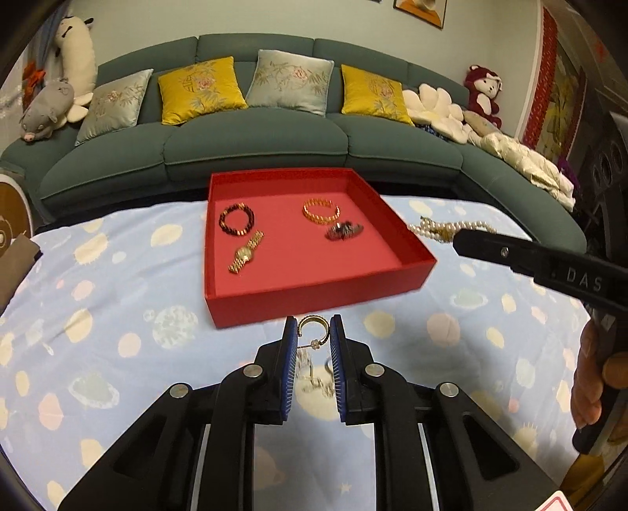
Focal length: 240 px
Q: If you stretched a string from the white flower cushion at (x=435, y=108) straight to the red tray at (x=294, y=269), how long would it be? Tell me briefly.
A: approx 1638 mm
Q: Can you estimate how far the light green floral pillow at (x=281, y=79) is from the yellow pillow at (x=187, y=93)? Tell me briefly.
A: Best guess: 467 mm.
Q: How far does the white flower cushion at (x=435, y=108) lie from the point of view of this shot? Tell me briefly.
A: It's 1237 mm away.
